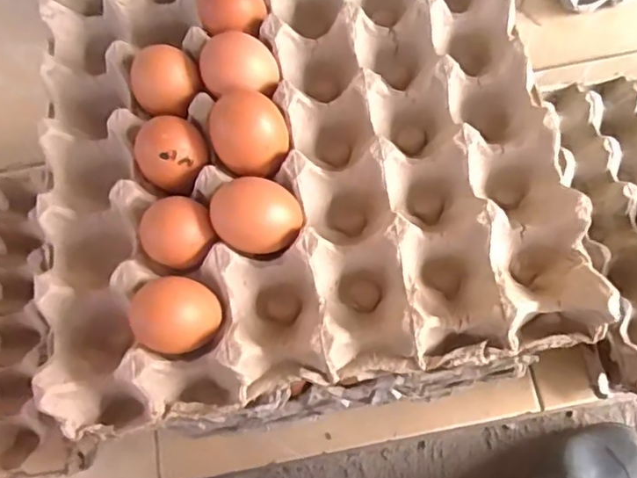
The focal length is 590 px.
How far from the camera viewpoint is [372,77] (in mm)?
353

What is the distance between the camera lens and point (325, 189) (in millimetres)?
354

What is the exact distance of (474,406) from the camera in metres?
0.597

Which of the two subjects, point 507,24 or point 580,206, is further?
point 507,24

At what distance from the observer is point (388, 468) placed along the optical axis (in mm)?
689

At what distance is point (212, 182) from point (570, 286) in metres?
0.209

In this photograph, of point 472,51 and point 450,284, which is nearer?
point 450,284

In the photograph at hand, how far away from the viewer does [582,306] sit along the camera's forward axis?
0.977 ft

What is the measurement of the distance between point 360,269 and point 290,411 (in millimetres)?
173

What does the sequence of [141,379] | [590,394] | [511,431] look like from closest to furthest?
[141,379] → [590,394] → [511,431]

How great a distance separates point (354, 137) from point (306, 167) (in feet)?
0.194

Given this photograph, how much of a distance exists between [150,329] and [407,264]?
0.141 m

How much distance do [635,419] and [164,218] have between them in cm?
62.4

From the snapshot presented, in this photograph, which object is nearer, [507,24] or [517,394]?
[507,24]

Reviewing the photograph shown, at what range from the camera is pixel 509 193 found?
355 millimetres

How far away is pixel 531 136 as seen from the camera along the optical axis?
13.20 inches

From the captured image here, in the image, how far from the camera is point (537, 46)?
2.440ft

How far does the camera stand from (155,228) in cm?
33.3

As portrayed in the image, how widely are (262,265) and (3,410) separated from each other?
15.79 inches

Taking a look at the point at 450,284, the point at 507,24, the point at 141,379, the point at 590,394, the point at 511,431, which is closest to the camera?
the point at 141,379

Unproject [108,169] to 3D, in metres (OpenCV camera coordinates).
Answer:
(-0.135, -0.045, 0.399)

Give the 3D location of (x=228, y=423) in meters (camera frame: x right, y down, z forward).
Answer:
(-0.069, 0.147, 0.466)

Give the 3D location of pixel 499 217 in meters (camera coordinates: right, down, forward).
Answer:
(0.101, -0.011, 0.316)
